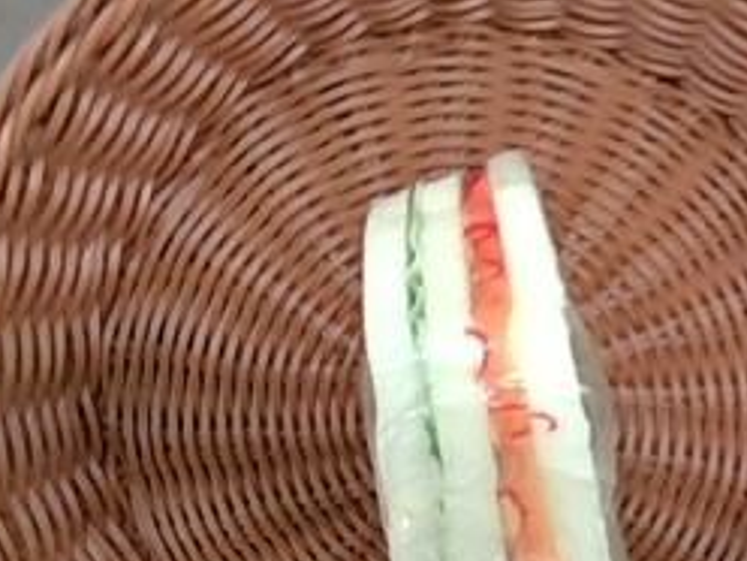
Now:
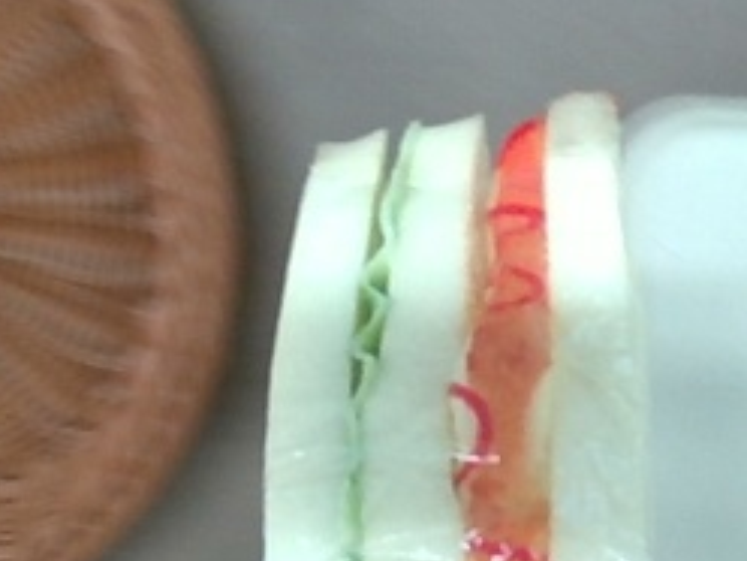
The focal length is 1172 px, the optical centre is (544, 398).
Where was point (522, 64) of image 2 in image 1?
out of view
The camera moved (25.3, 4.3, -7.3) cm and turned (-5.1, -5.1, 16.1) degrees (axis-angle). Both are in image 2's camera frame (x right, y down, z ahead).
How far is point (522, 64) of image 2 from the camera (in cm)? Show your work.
In image 1: out of view, so can't triangulate
Depth by eye ~ 40.9 cm
